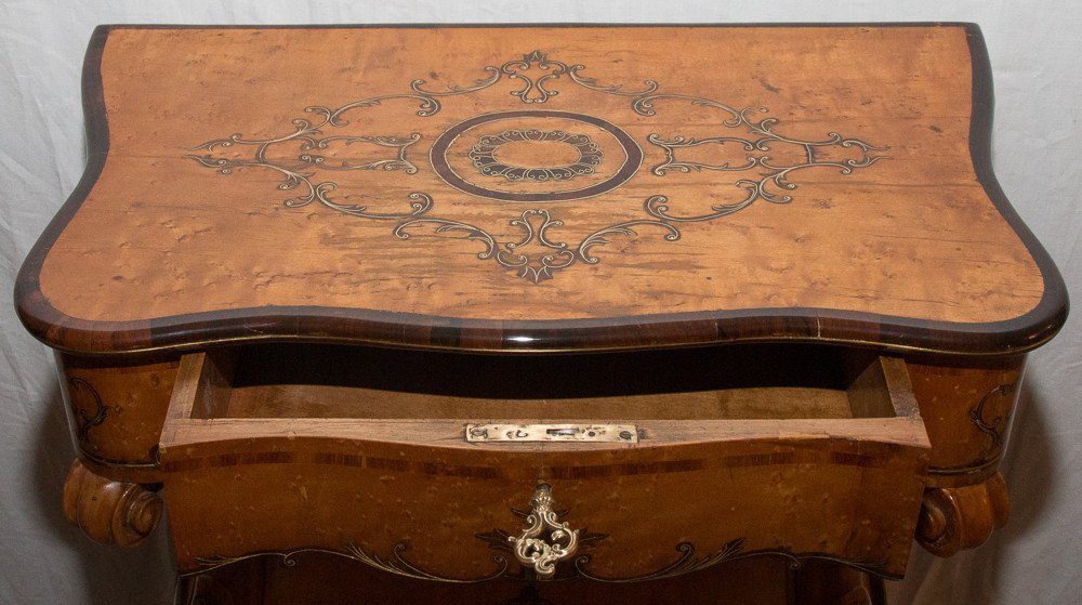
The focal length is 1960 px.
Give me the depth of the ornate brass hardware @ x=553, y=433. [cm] 102.3
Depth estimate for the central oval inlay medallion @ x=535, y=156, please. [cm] 122.3
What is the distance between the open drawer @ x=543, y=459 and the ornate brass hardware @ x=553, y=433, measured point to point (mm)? 15
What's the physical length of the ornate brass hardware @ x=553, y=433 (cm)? 8.9
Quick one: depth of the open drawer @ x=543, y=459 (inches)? 40.0
